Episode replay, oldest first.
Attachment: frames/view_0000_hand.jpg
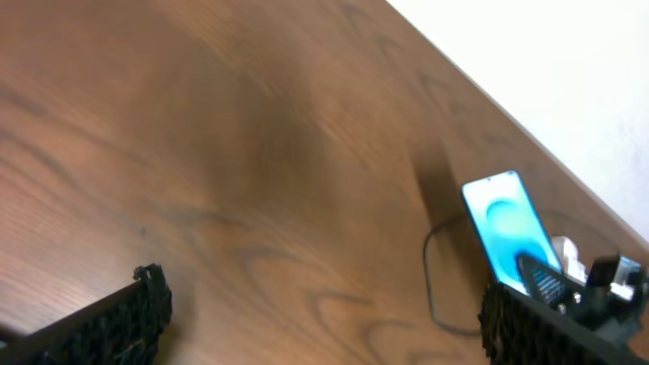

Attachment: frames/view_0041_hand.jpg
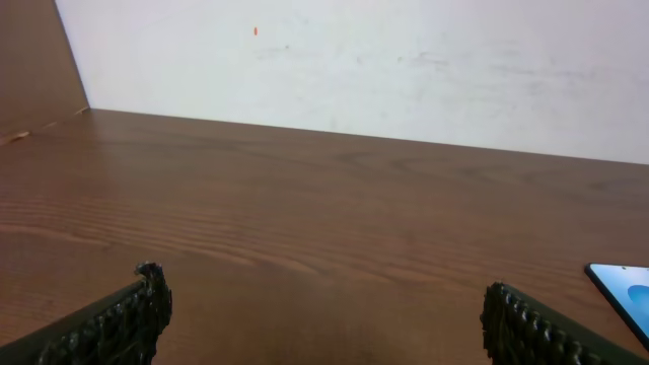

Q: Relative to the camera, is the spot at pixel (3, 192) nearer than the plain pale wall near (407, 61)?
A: Yep
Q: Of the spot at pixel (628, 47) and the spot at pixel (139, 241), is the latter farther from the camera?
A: Nope
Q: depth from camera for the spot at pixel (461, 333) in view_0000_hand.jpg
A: Roughly 54.9 cm
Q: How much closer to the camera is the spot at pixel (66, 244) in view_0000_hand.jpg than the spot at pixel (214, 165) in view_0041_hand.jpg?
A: 14.3 cm
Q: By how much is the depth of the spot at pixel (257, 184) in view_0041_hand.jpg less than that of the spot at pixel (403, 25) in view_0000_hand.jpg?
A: 20.7 cm
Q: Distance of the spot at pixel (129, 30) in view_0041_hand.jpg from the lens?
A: Roughly 56.4 cm
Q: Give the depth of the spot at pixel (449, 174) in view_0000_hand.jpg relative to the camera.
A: Roughly 62.2 cm
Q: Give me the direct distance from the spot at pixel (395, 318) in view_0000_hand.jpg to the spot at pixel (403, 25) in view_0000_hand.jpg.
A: Roughly 54.8 cm
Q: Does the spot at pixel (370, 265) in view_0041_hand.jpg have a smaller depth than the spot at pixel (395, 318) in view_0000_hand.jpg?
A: Yep
